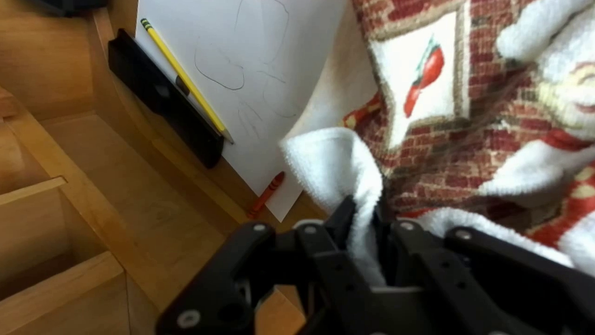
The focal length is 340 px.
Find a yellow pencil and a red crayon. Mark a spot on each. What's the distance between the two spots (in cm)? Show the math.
Yellow pencil: at (186, 79), depth ~ 36.4 cm
Red crayon: at (267, 195), depth ~ 34.8 cm
Gap in the image plane ~ 15.0 cm
Depth gap = 36.4 - 34.8 = 1.6 cm
Straight-line distance = sqrt(gap in the image plane**2 + depth gap**2) = sqrt(15.0**2 + 1.6**2) = 15.1 cm
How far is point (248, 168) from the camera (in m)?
0.358
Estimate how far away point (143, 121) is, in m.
0.442
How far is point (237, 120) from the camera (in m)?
0.341
